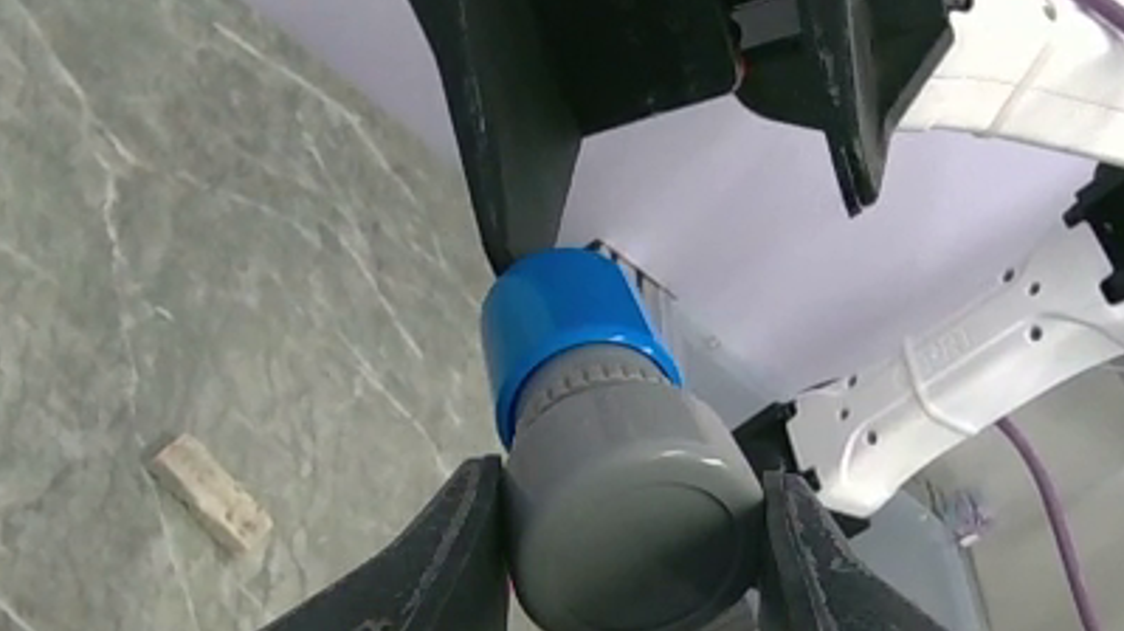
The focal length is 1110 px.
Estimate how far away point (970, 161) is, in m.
0.858
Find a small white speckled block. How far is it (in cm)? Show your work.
Position in the image: (184, 469)
Endpoints: (164, 447), (261, 544)
Size in pixels = √((261 - 164)² + (544 - 447)²) = 137 px
Physical size ≈ 5.7 cm
Depth = focal length × physical size / size in pixels = 1110 × 5.7 / 137 = 46.2 cm
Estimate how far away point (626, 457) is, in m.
0.125
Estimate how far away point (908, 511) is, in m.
1.104
